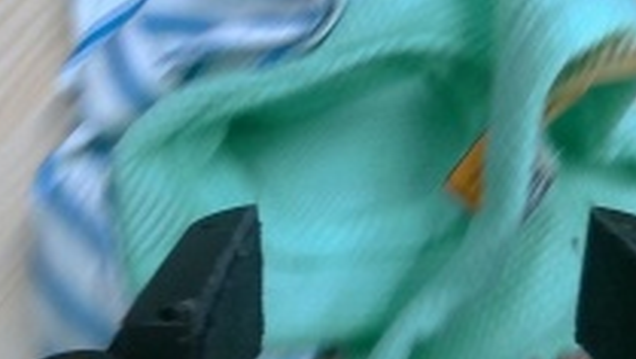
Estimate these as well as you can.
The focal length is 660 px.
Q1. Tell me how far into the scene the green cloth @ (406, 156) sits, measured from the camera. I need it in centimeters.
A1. 16.9 cm

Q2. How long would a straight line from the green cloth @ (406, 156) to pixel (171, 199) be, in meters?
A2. 0.059 m

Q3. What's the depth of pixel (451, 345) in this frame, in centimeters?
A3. 14.5 cm

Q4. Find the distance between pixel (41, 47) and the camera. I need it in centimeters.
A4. 18.9 cm

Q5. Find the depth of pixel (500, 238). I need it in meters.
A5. 0.135 m

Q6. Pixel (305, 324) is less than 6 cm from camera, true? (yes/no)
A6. no

